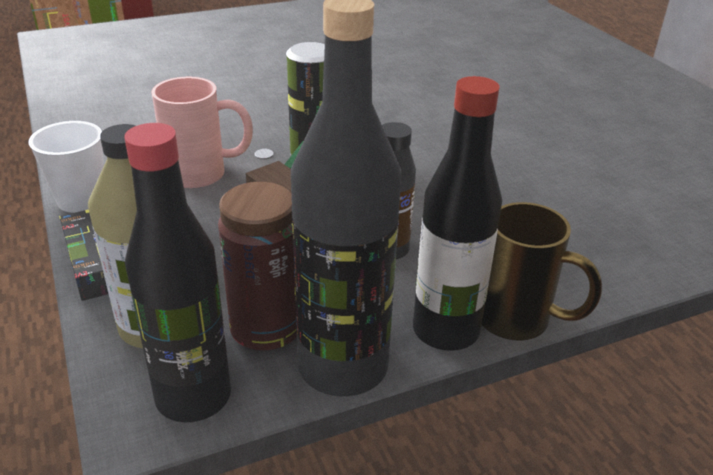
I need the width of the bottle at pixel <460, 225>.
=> 0.057 meters
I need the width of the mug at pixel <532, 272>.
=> 0.089 meters
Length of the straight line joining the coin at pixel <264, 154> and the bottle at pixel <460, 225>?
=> 0.398 meters
